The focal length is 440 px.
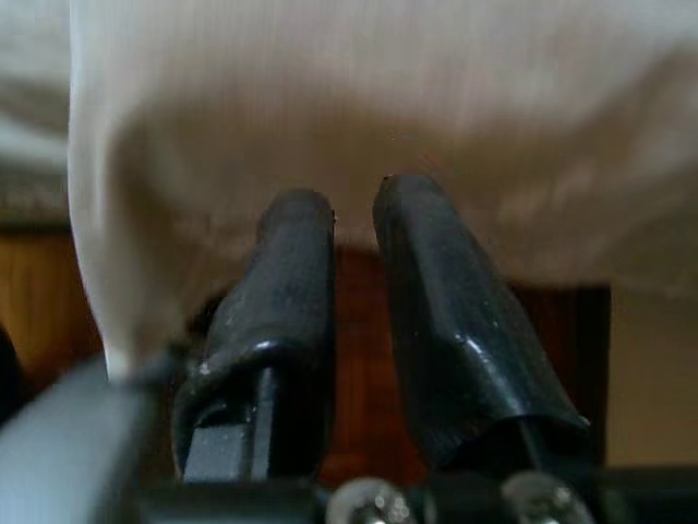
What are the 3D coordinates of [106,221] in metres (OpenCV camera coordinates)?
(-0.083, -0.013, 0.145)

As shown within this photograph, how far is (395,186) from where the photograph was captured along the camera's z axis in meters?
0.088

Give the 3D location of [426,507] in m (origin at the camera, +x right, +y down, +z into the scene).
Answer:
(0.009, 0.031, 0.054)

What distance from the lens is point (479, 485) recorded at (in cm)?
5.5

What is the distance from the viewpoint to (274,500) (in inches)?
1.93

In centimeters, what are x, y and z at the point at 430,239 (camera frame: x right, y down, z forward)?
(1.2, -0.3, 6.8)

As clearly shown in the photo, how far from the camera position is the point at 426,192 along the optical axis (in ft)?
0.268

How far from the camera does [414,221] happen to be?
0.073 metres

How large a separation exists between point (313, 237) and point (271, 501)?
0.123ft

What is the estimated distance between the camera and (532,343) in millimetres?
63

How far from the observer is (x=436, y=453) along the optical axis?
0.065 m

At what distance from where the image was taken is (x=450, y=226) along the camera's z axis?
2.80 inches

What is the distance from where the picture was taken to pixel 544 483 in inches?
2.13
